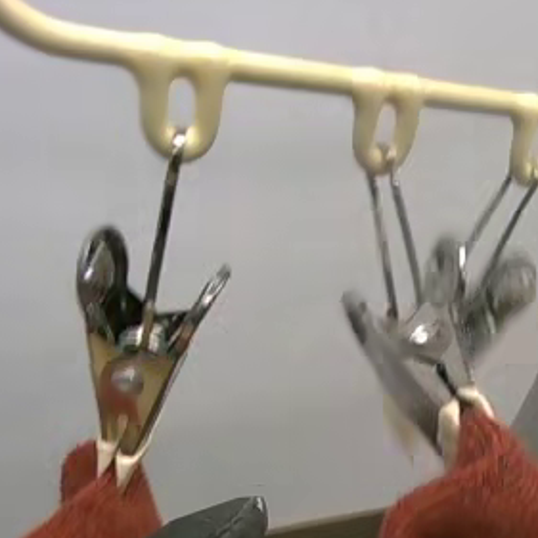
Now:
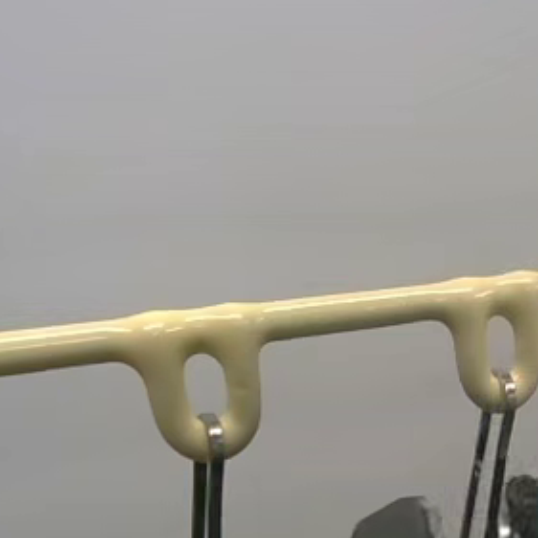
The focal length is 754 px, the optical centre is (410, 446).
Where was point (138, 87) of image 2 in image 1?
out of view
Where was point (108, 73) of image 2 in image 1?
out of view
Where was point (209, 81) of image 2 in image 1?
out of view
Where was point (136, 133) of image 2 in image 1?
out of view
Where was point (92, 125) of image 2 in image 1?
out of view
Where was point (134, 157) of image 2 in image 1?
out of view
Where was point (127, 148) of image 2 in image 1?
out of view
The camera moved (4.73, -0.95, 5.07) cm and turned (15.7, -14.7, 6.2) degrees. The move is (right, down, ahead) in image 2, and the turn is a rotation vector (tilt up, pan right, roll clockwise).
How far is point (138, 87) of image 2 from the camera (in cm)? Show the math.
Match in image 1: out of view, so can't triangulate
Estimated depth ≈ 57.3 cm
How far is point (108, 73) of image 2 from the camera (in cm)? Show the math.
Match in image 1: out of view, so can't triangulate
Estimated depth ≈ 56.4 cm
